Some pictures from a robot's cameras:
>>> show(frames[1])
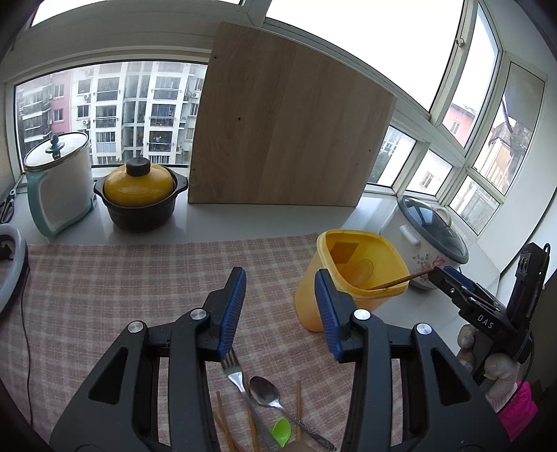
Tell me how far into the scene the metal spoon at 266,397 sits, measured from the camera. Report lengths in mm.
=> 208 mm
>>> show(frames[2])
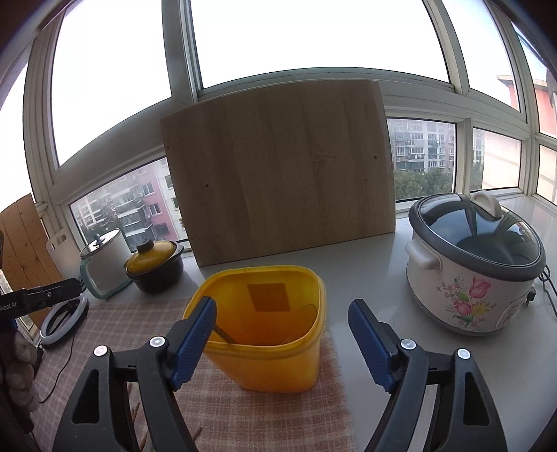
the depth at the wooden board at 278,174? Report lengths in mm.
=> 479 mm
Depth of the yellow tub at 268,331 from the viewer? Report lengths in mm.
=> 302 mm
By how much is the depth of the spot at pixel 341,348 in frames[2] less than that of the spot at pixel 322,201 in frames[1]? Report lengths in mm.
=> 366 mm
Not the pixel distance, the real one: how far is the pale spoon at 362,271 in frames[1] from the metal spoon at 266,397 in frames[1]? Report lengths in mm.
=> 267 mm
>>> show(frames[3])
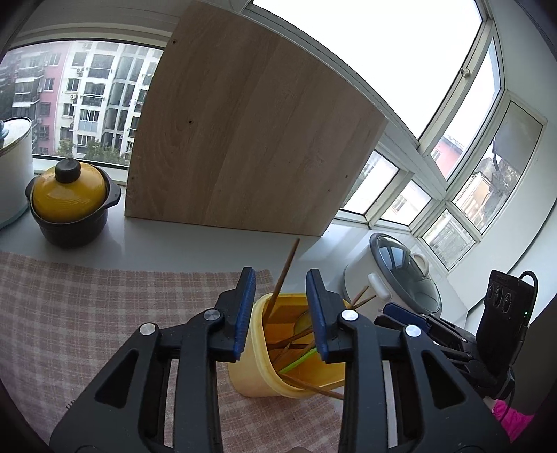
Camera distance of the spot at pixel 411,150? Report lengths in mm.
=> 679 mm
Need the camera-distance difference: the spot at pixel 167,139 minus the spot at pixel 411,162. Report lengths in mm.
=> -424 mm
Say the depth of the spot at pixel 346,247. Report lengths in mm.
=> 716 mm
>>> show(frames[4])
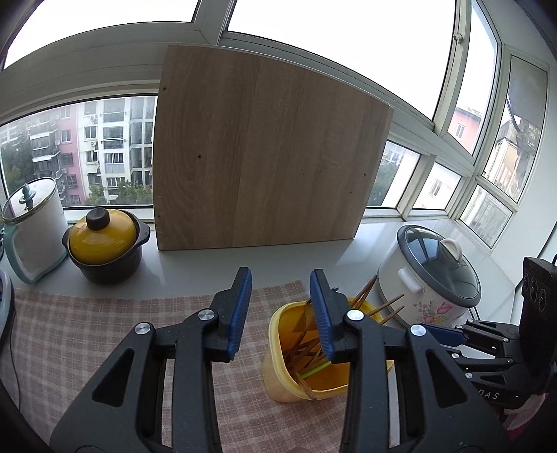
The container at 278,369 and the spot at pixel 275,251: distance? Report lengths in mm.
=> 360 mm
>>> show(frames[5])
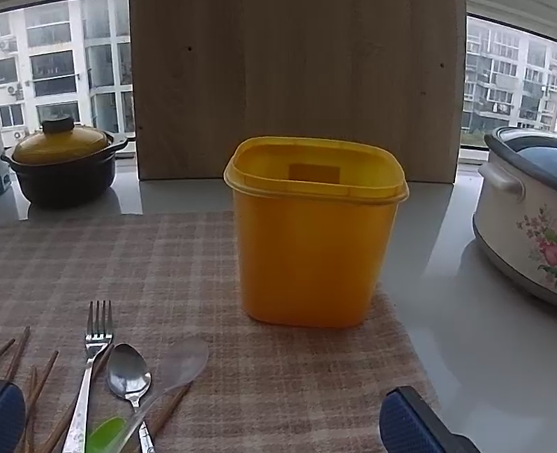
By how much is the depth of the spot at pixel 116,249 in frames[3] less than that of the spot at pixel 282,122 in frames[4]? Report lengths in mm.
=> 101 mm
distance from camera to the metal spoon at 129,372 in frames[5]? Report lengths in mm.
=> 312 mm
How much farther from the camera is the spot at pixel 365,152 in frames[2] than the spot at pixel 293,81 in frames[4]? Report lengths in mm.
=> 105 mm
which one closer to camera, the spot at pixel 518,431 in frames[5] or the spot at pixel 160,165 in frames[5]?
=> the spot at pixel 518,431 in frames[5]
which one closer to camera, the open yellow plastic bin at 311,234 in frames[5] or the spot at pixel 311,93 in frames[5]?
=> the open yellow plastic bin at 311,234 in frames[5]
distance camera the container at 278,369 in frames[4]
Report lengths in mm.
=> 165 mm
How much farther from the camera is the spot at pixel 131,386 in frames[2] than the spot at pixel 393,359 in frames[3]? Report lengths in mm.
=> 181 mm
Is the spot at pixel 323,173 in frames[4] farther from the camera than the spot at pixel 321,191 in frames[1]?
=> no
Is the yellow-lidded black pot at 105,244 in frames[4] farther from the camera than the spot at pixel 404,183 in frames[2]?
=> no
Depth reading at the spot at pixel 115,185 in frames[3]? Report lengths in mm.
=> 290 mm
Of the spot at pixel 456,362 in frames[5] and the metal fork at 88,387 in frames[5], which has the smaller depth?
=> the metal fork at 88,387 in frames[5]
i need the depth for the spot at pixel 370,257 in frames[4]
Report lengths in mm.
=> 594 mm
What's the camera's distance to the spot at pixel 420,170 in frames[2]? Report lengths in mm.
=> 602 mm
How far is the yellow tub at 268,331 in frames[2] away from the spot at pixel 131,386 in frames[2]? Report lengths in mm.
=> 282 mm
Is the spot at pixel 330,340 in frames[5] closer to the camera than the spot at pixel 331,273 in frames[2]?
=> yes
